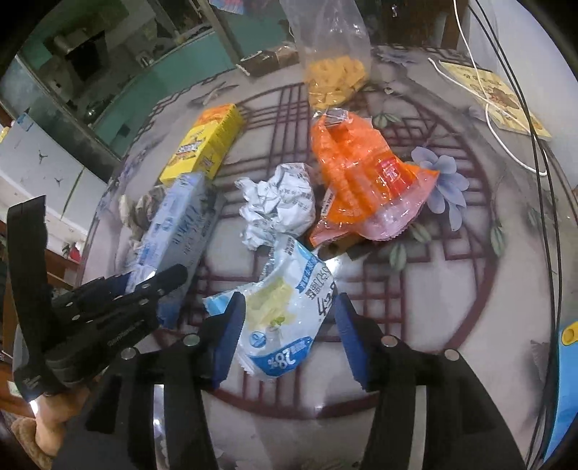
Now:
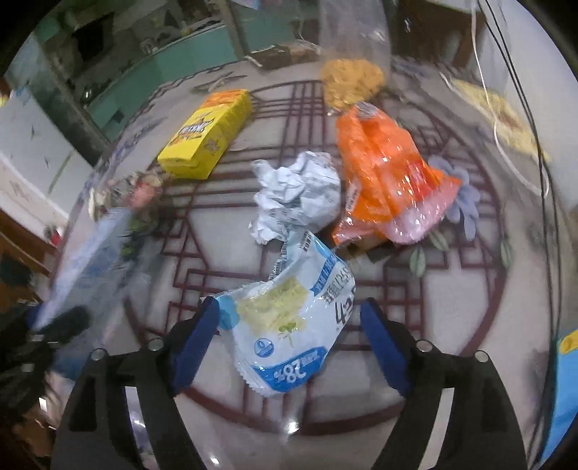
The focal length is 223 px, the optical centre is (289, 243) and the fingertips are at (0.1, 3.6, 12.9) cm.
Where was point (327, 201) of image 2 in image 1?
[301, 209]
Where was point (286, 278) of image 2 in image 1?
[274, 278]
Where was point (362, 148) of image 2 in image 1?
[331, 154]
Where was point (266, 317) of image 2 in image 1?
[259, 313]
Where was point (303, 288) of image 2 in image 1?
[289, 287]
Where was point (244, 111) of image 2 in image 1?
[234, 124]
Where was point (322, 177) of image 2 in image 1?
[294, 188]
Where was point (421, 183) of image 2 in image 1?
[396, 180]
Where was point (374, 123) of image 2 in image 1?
[343, 128]
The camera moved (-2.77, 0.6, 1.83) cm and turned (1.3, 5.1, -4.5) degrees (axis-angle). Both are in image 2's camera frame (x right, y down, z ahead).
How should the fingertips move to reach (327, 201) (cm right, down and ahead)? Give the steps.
Same point in image 1: (301, 209)
Lens distortion: small
Without the rotation = (301, 209) rotated by (-1.3, -5.1, 4.5) degrees = (284, 214)
Shift in x = 284 - 327 = -43 px
Pixels from centre = 284 - 289 = -5 px
Depth = (focal length * move right - pixels from centre * move ahead) / shift = (223 * (-2.77) - (-5) * 1.83) / (-43) = (-617.71 - (-9.15)) / (-43) = -608.56 / (-43) = 14.2 cm
Right of the camera = (x - centre x) * depth / focal length = (327 - 289) * 14.2 / 223 = 2.4 cm
Down from the camera = (y - centre y) * depth / focal length = (201 - 243) * 14.2 / 223 = -2.7 cm
From the fingertips = (right, down, depth) - fingertips = (2.4, -2.7, 14.2) - (0.1, 3.6, 12.9) = (2.3, -6.3, 1.3) cm
If I closed now, would that point be between the fingertips? no
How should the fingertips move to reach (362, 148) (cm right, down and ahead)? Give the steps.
Same point in image 1: (331, 154)
Lens distortion: too large to triangulate
Estimated depth: about 13.5 cm
Right of the camera: about 4.9 cm
Down from the camera: about -6.5 cm
From the fingertips = (right, down, depth) - fingertips = (4.9, -6.5, 13.5) - (0.1, 3.6, 12.9) = (4.8, -10.1, 0.6) cm
If I closed now, would that point be between the fingertips? no
